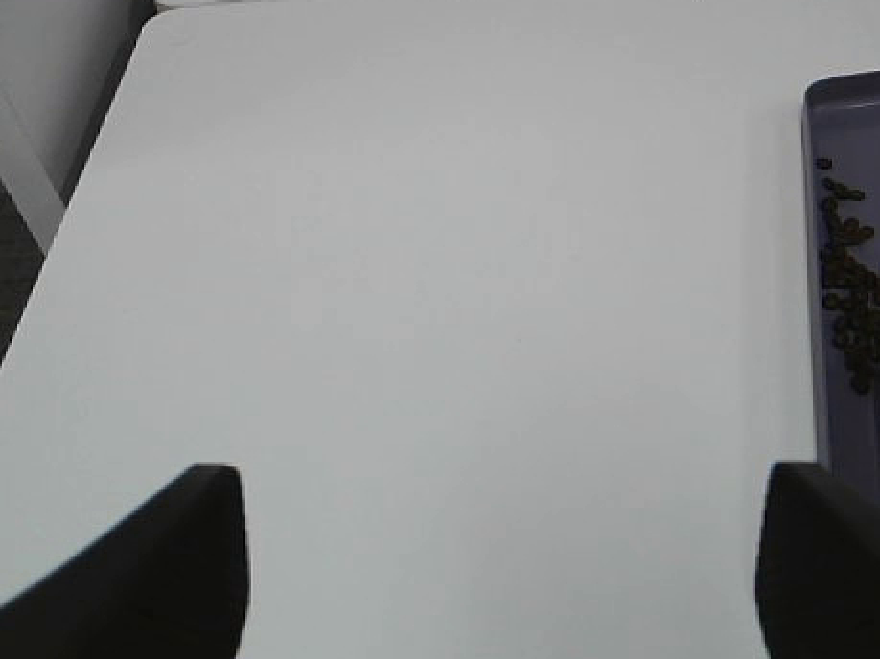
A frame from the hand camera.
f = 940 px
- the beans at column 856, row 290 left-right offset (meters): 0.182 to the right
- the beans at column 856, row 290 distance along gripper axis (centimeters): 33.9
